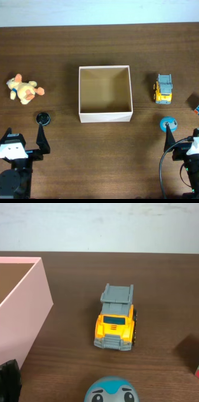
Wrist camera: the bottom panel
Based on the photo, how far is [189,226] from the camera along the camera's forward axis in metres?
0.53

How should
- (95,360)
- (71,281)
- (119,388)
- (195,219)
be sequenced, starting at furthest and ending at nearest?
1. (195,219)
2. (71,281)
3. (95,360)
4. (119,388)

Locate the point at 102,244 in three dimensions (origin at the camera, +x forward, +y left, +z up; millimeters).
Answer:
(600, -10, 182)

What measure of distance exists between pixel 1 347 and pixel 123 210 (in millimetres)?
466

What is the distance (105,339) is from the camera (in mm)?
277

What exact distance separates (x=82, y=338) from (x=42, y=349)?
65 mm

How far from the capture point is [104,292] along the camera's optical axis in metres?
0.32

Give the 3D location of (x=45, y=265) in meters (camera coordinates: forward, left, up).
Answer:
(0.554, 0.151, 0.104)

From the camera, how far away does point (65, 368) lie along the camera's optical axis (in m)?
0.28

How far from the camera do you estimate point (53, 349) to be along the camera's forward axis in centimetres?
31.1

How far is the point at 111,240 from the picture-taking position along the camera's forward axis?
588 mm

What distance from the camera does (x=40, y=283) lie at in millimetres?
343

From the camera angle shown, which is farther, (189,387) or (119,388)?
(189,387)

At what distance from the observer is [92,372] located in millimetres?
274

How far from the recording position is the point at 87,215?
55.2 cm

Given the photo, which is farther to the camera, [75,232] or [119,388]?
[75,232]

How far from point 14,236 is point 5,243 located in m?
0.05

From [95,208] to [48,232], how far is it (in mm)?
164

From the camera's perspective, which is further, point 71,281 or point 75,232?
point 75,232

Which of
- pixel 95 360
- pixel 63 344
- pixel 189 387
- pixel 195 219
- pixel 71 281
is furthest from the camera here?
pixel 195 219

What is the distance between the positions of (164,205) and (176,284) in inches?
9.20

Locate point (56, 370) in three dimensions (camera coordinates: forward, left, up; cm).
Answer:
(27.9, 6.1, -9.8)

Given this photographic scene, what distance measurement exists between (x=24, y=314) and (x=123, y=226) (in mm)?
402
